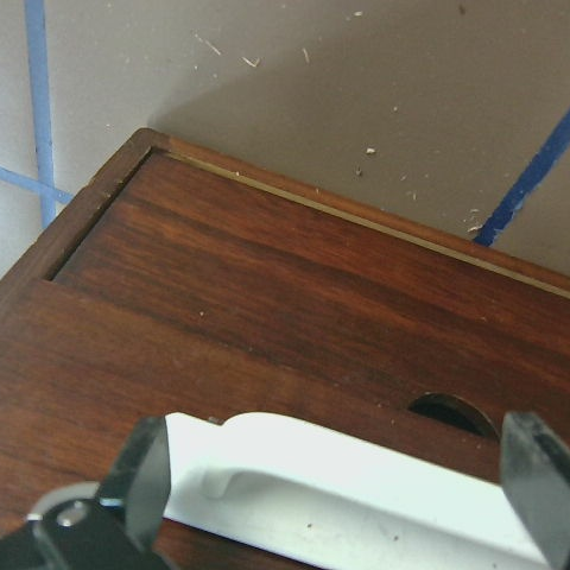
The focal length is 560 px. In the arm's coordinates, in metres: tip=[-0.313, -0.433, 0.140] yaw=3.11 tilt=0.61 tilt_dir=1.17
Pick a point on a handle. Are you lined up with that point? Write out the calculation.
Handle: pixel (380, 476)
Going straight down, the gripper lands at: (397, 156)
Error right in the image: about 0.016 m, ignoring height (the point only appears left of the landing spot because of the viewpoint)
Error up in the image: about -0.023 m
Image right, in the arm's axes = (cos(yaw), sin(yaw)) = (cos(3.11), sin(3.11)) = (-1.000, 0.032)
Image up, in the arm's axes = (-sin(yaw), cos(yaw)) = (-0.032, -1.000)
Move = error right * image right + error up * image up = 0.016 * (-1.000, 0.032) + (-0.023) * (-0.032, -1.000) = (-0.015, 0.024) m
Target = tip + move = (-0.313, -0.433) + (-0.015, 0.024) = (-0.328, -0.409) m
Distance to move = sqrt((-0.015)^2 + 0.024^2) = 0.028 m
Lined up (within 0.02 m)? 0.028 >= 0.02, so no
